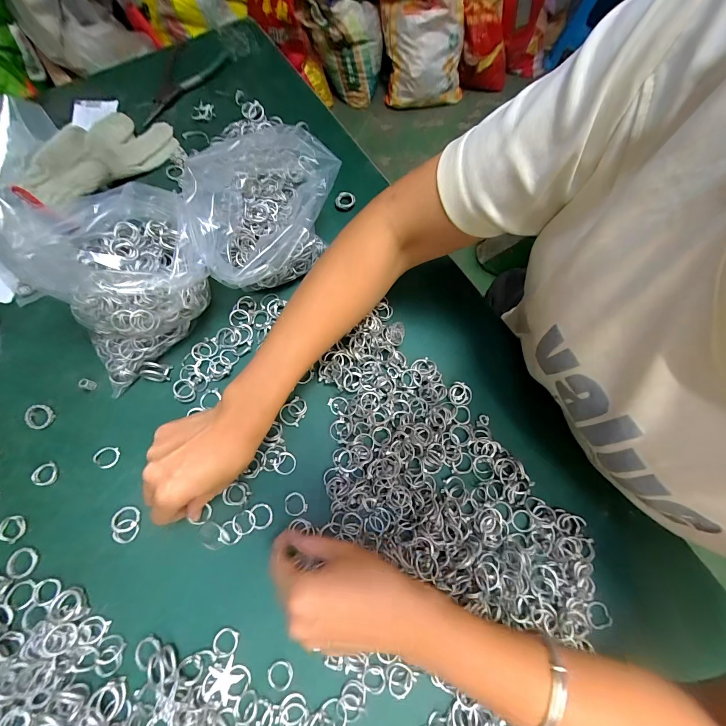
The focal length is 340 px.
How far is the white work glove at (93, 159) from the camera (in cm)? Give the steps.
Edges: (12, 187), (169, 125)
Actual size ≈ 20.5 cm
Size in the image = √((169 - 12)² + (187 - 125)²) = 169 px
Distance from the camera = focal length × actual size / size in the image = 340 × 20.5 / 169 = 41.2 cm
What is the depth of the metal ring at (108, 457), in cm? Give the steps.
Edges: (92, 457), (119, 457)
Actual size ≈ 2.7 cm
Size in the image = 119 - 92 = 27 px
Distance from the camera = focal length × actual size / size in the image = 340 × 2.7 / 27 = 34.0 cm
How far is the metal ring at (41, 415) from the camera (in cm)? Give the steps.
Edges: (23, 417), (55, 417)
Actual size ≈ 3.2 cm
Size in the image = 55 - 23 = 32 px
Distance from the camera = focal length × actual size / size in the image = 340 × 3.2 / 32 = 34.0 cm
